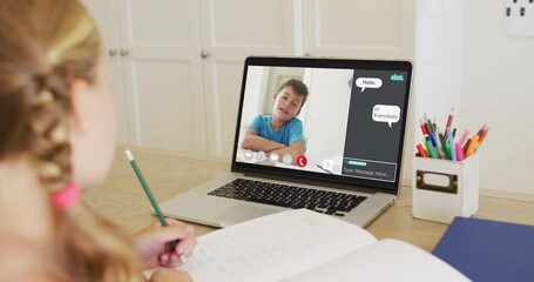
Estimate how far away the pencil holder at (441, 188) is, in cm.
117.0
